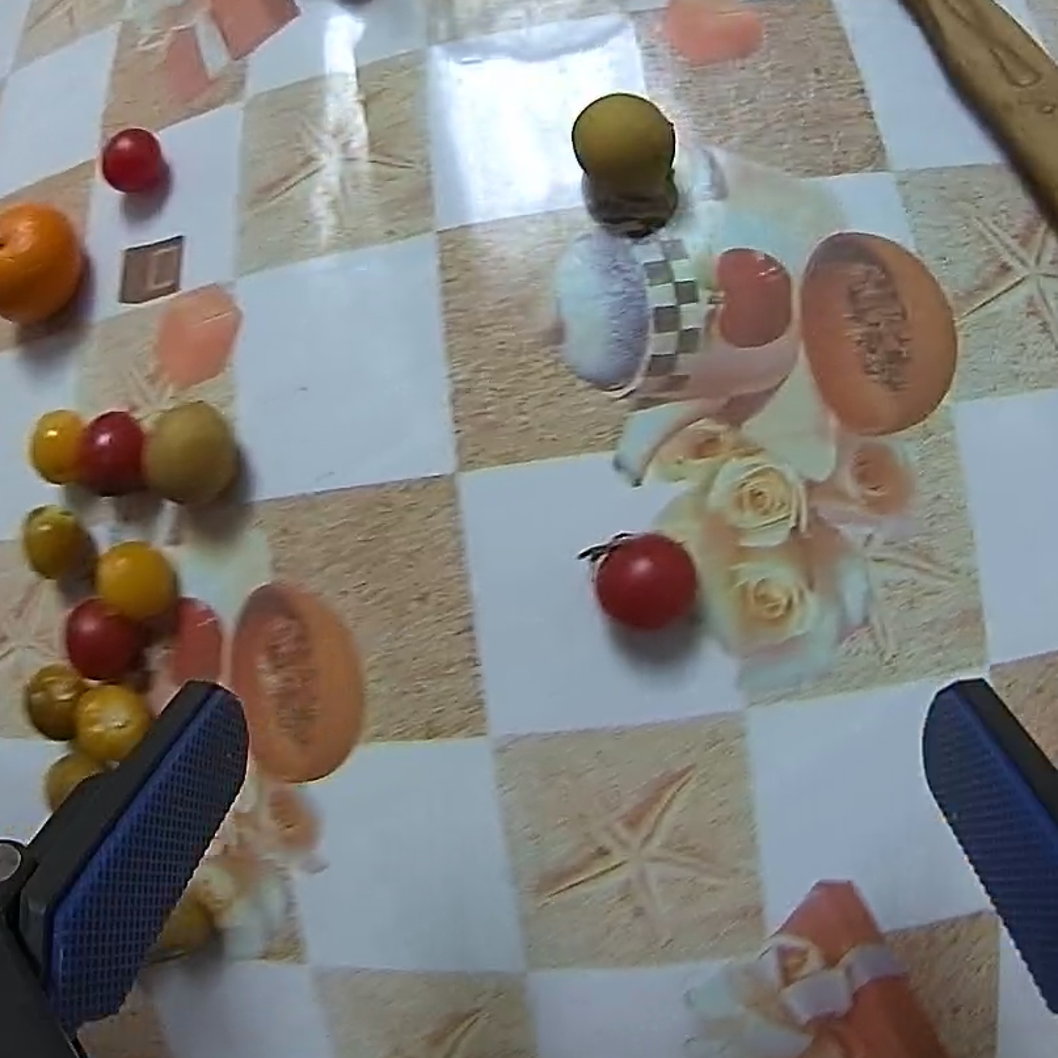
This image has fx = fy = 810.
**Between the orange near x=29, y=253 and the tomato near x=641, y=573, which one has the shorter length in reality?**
The tomato

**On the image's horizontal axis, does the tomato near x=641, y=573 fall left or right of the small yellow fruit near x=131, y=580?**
Right

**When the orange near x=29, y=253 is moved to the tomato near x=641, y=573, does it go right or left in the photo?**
Right

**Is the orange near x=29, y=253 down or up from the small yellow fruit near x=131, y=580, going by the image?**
Up

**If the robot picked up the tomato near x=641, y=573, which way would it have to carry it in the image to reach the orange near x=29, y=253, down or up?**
Up

